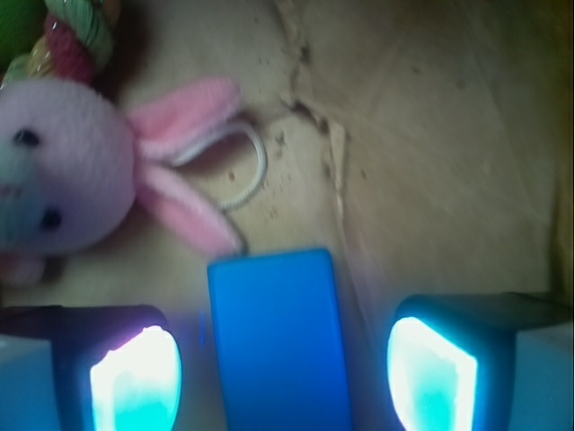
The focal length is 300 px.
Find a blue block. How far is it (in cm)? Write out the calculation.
Position in the image: (274, 303)
Endpoints: (218, 353), (342, 338)
Apparent size = sqrt((342 - 218)^2 + (353 - 338)^2) = 125 px
Physical size ≈ 2.9 cm
Distance = focal length * physical size / apparent size = 300 * 2.9 / 125 = 7.0 cm
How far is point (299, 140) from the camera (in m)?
0.083
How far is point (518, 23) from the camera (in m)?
0.073
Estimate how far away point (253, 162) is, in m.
0.083
